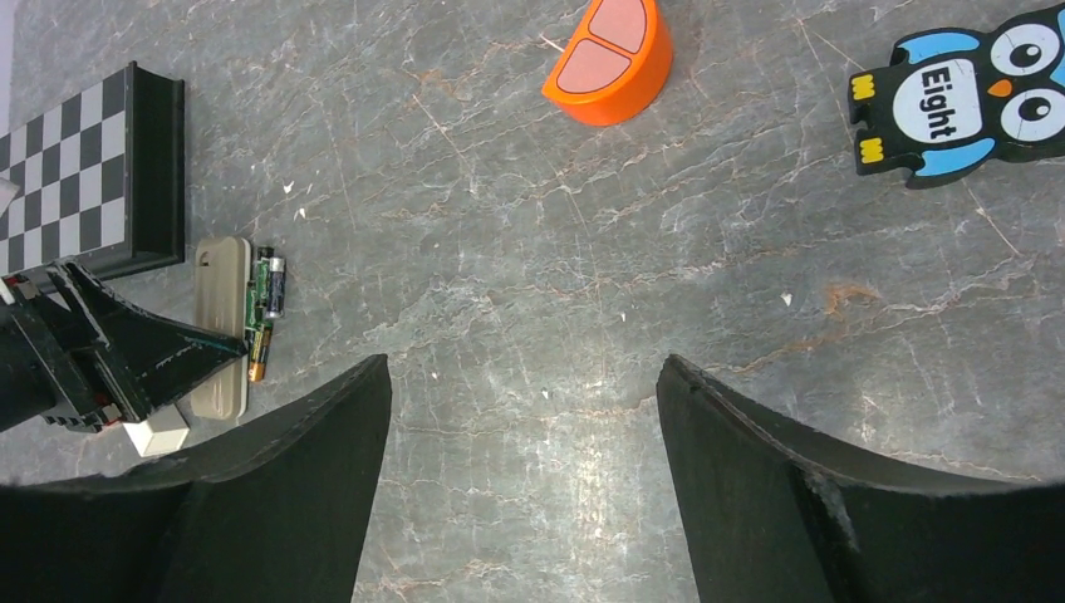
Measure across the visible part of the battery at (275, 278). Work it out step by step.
True size: about 4.3 cm
Edges: (273, 319), (277, 257)
Size in the image = sqrt((277 - 273)^2 + (319 - 257)^2) = 62 px
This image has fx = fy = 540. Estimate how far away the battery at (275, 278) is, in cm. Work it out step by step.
Distance from the camera = focal length * true size / size in the image = 540 * 4.3 / 62 = 37.5 cm
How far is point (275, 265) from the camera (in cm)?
38.1
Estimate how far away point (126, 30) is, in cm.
50.9
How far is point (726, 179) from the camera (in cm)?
24.4
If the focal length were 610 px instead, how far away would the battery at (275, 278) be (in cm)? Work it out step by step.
Distance from the camera = focal length * true size / size in the image = 610 * 4.3 / 62 = 42.3 cm
